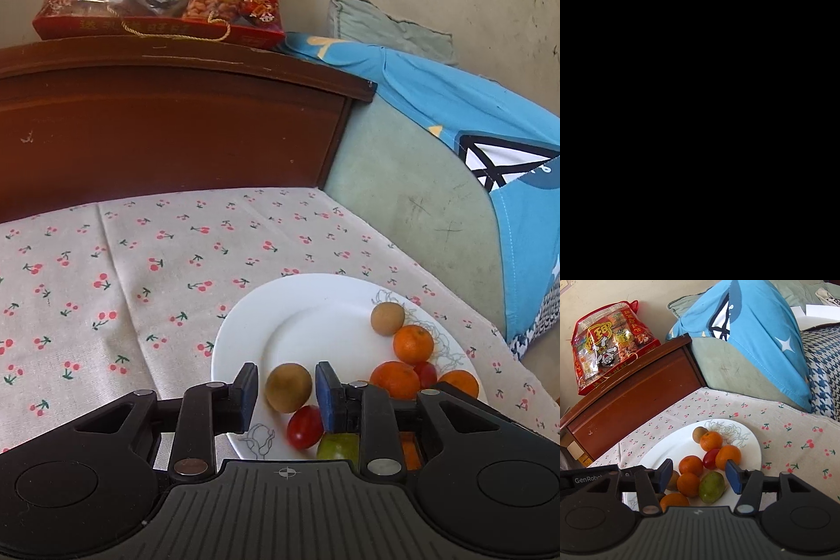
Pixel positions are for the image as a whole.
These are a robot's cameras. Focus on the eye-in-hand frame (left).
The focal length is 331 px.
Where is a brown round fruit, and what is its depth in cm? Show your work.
Position in the image: (386, 319)
Endpoints: (386, 336), (388, 301)
Apparent size = sqrt((388 - 386)^2 + (336 - 301)^2) = 35 px
Physical size: about 2.6 cm
Depth = focal length * physical size / apparent size = 331 * 2.6 / 35 = 24.6 cm
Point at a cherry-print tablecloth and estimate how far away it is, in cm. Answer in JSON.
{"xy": [67, 295], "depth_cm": 19.7}
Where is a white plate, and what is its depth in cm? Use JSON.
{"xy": [253, 321], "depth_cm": 21.7}
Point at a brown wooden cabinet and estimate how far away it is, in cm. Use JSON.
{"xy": [155, 131], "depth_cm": 28.5}
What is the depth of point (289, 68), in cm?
29.3
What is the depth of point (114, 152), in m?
0.276
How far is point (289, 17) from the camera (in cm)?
54.8
